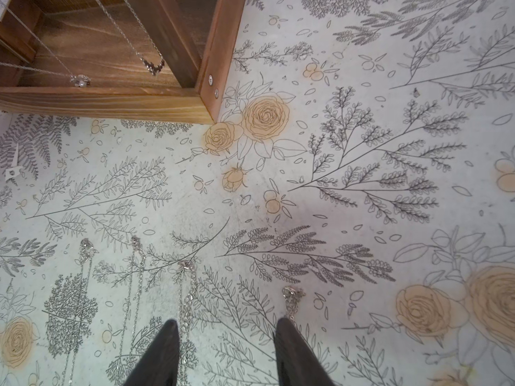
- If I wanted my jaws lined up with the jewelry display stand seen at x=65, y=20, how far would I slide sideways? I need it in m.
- 0.208 m left
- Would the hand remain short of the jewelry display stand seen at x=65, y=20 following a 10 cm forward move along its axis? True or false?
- true
